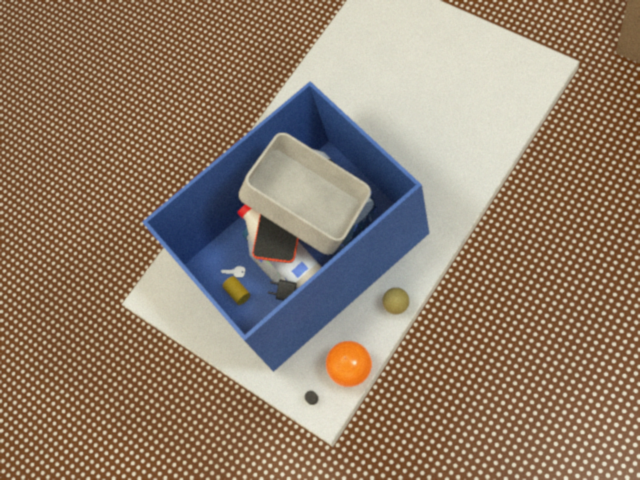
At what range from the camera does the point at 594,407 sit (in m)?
2.332

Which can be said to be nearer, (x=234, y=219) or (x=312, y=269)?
(x=312, y=269)

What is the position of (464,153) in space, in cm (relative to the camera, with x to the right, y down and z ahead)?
(28.7, -17.2, 176.6)

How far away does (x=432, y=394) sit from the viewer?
7.934ft

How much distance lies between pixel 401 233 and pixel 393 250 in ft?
0.156

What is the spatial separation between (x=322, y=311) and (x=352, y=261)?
0.128 metres

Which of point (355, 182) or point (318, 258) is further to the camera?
point (318, 258)

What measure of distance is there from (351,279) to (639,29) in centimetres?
144.1

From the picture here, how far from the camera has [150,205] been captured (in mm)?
2792

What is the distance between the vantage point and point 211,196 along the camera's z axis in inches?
65.64

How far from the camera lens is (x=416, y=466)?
235.4cm

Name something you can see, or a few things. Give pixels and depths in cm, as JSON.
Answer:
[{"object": "plug", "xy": [283, 289], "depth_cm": 159.6}, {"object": "bin", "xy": [304, 193], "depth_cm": 157.2}]

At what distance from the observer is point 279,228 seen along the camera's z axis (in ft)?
5.240

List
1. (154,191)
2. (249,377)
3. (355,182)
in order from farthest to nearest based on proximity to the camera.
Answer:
(154,191), (249,377), (355,182)

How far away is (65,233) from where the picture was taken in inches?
110.54

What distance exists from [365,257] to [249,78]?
58.20 inches

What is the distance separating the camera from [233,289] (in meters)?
1.705

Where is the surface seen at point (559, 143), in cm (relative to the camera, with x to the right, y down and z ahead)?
(70.9, -28.6, 263.0)
